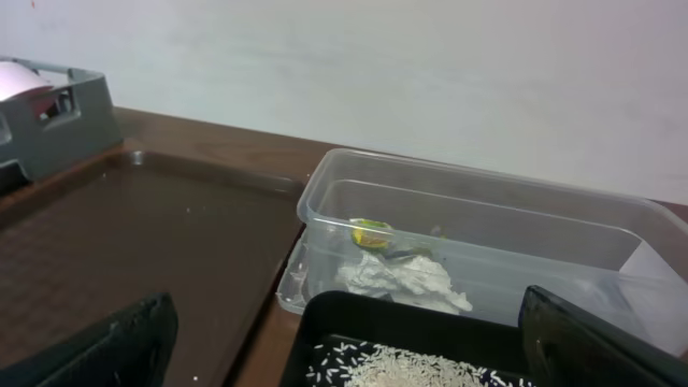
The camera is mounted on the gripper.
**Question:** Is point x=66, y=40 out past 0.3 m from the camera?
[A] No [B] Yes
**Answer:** B

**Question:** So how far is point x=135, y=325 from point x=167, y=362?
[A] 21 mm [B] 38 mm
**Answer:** A

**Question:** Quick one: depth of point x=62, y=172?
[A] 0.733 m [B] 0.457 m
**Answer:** B

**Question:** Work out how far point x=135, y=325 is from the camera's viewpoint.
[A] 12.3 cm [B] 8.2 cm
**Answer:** B

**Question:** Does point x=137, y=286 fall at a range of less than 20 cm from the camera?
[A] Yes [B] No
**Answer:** B

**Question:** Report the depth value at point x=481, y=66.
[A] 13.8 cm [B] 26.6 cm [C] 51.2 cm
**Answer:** C

